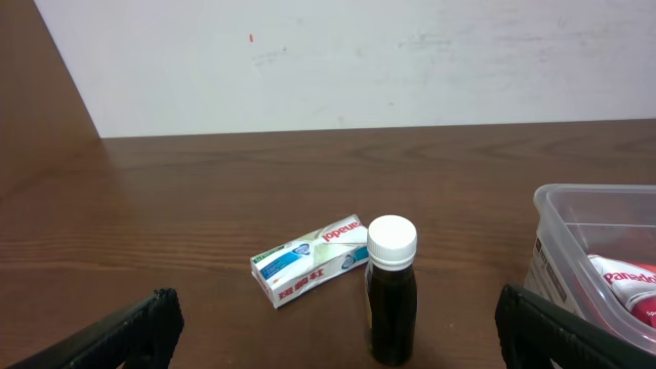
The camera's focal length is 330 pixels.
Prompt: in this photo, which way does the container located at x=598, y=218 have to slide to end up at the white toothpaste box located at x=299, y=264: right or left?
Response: left

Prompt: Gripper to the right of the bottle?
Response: No

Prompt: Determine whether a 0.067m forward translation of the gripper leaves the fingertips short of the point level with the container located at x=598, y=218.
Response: Yes

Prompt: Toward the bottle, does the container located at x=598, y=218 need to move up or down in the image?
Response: down

